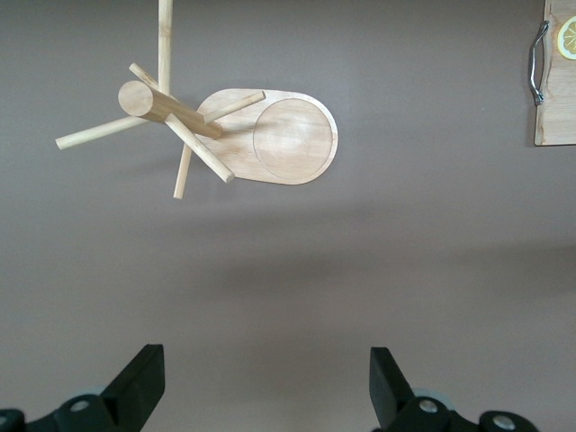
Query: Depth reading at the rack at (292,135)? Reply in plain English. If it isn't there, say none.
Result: Its depth is about 20.7 in.
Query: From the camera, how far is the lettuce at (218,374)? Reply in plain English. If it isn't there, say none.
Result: none
